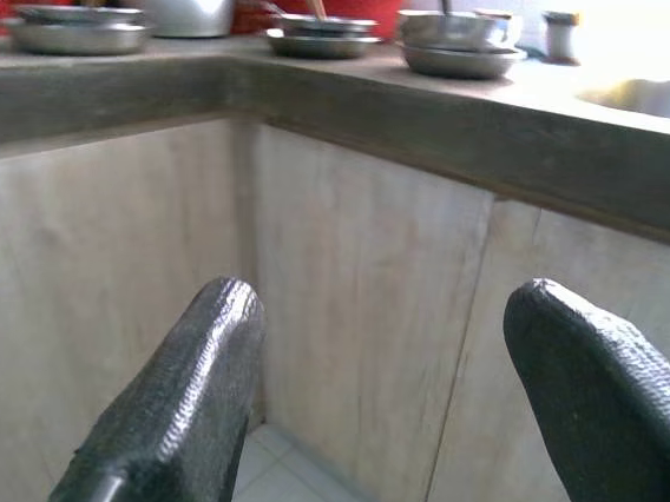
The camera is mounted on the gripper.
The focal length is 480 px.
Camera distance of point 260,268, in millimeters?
Roughly 899 millimeters.
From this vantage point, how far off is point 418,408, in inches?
Roughly 28.8 inches.
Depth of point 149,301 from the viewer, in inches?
Roughly 29.6 inches.
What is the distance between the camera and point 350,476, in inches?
Roughly 37.0 inches.
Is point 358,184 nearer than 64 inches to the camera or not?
Yes.
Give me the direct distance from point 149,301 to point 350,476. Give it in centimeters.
Roughly 52.4 centimeters.
